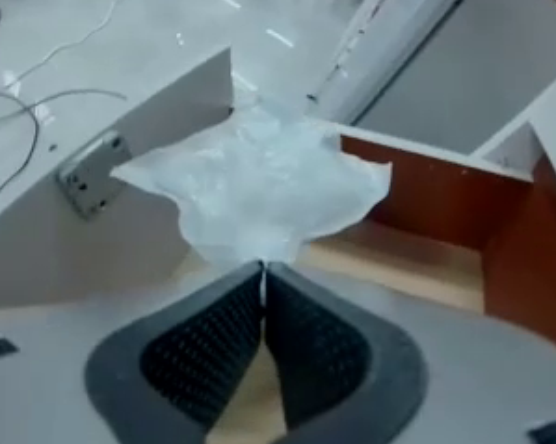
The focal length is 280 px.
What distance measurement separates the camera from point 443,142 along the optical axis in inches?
21.53

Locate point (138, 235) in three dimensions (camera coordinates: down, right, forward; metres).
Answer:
(0.013, -0.095, 0.188)

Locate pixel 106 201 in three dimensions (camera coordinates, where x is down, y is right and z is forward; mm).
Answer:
(-6, -95, 144)

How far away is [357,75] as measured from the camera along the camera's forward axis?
57.0cm

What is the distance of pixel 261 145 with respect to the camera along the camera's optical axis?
0.463 feet

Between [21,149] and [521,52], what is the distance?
46.02 inches

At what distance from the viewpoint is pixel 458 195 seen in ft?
0.698

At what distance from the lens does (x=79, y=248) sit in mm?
144

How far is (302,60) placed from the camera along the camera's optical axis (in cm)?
128.1

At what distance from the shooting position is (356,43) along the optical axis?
84.3cm

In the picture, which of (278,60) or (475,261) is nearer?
(475,261)

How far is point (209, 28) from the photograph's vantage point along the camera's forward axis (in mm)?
1090

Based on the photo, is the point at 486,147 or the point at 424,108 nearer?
the point at 486,147

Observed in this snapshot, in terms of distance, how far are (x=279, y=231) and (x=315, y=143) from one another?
49 millimetres

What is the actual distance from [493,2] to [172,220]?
0.556 m

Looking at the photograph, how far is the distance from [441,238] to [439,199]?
53mm

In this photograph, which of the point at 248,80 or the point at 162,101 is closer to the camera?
the point at 162,101
